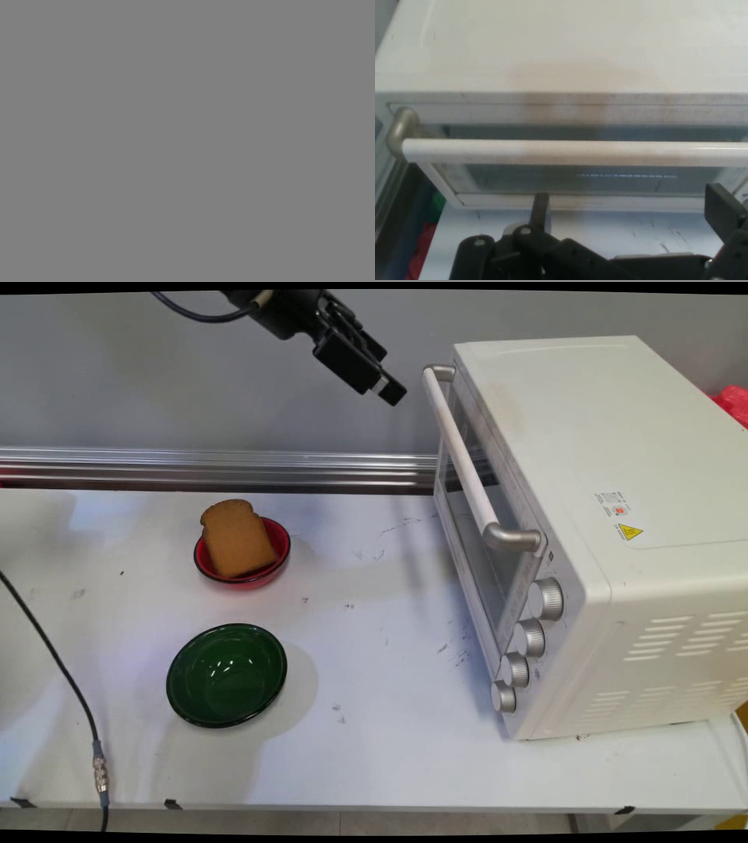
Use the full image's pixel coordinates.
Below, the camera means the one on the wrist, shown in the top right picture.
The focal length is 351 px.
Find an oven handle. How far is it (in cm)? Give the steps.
Position in the image: (574, 151)
Edges: (388, 133), (720, 166)
Span in pixels = sqrt((720 - 388)^2 + (166 - 133)^2) = 334 px
Actual span: about 29.8 cm
Distance = focal length * actual span / span in pixels = 351 * 29.8 / 334 = 31.3 cm
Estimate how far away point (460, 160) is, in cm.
31.6
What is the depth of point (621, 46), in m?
0.343
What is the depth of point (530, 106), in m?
0.331
